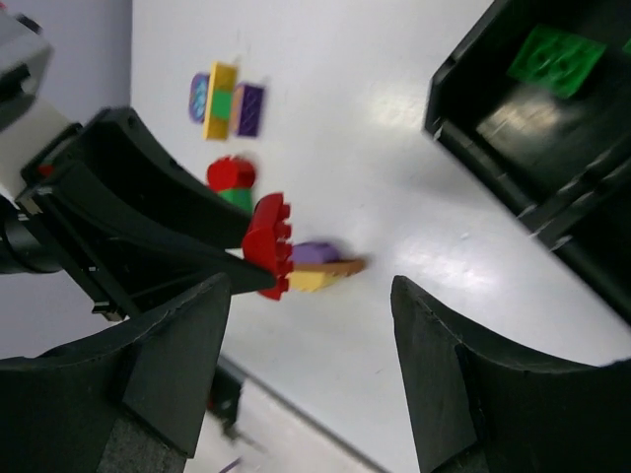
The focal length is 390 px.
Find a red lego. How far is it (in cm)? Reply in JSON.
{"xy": [266, 246], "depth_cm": 21.6}
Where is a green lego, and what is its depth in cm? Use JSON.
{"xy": [555, 59], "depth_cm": 26.5}
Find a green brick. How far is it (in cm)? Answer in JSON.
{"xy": [222, 99], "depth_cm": 47.4}
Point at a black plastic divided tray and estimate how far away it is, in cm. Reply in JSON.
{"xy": [548, 148], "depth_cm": 29.3}
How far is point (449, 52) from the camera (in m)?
0.33
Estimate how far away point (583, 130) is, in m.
0.28
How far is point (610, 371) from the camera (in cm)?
3.8
